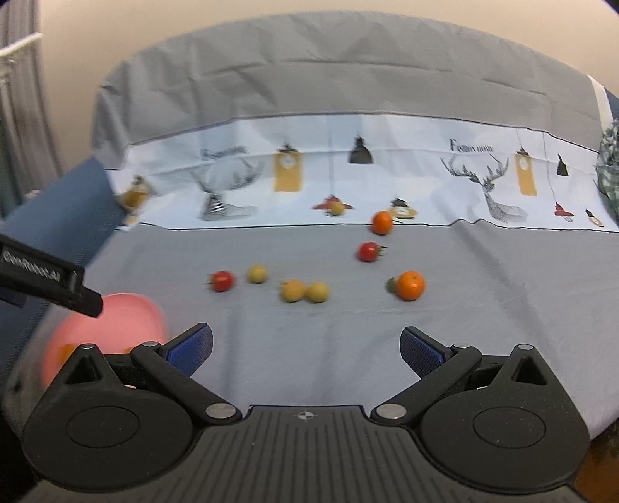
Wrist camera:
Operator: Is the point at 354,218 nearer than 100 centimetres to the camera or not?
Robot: Yes.
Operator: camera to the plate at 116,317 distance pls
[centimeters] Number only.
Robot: 34.5
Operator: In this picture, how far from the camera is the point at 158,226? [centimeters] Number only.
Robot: 55.4
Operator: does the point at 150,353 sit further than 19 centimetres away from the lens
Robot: No.
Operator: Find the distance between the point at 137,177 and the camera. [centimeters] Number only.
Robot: 58.2
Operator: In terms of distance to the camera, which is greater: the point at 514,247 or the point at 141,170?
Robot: point at 141,170
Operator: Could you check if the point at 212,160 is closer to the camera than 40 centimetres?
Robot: No.
